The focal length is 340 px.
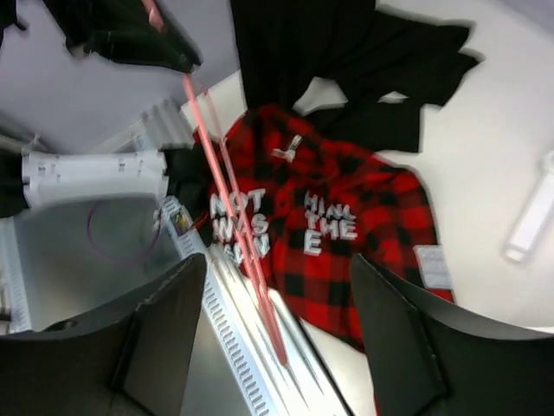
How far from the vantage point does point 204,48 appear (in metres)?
0.774

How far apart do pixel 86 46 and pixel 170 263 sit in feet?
1.502

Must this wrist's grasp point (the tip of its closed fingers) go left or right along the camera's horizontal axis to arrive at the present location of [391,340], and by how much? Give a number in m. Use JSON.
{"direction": "right", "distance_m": 0.031}

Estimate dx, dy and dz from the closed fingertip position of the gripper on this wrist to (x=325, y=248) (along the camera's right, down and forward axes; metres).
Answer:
(0.072, 0.038, 0.384)

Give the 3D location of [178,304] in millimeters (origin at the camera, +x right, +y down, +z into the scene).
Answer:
(-32, 29, 105)

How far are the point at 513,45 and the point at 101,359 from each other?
86.7 centimetres

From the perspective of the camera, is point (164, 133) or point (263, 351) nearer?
point (263, 351)

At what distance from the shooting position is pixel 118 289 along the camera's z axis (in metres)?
0.657

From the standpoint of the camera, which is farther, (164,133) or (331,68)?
(164,133)

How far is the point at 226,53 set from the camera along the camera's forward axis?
0.812m

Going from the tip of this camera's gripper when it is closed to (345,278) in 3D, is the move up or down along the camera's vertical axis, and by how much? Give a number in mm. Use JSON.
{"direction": "down", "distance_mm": 83}

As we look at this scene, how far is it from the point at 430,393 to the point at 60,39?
30.82 inches

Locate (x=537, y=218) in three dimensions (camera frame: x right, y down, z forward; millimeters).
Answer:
(406, 11, 530)

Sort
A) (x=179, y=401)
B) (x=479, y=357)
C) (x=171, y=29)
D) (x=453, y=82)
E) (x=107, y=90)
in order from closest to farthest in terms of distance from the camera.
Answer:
(x=479, y=357) < (x=179, y=401) < (x=171, y=29) < (x=453, y=82) < (x=107, y=90)

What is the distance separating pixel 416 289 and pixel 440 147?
1.983ft

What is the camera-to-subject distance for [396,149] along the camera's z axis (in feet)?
2.092

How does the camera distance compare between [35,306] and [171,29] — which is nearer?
[171,29]

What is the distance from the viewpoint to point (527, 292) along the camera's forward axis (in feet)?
1.645

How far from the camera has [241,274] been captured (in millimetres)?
612

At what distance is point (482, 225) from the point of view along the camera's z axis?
1.811 feet

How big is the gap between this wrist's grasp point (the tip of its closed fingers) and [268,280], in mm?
419

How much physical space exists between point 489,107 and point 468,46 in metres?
0.161

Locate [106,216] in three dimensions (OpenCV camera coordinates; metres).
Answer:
(-0.380, 0.010, 0.733)

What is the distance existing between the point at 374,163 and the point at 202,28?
1.573 feet

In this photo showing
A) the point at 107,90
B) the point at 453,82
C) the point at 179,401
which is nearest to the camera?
the point at 179,401

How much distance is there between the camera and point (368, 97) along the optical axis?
2.284 feet

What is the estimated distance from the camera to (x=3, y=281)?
0.728 meters
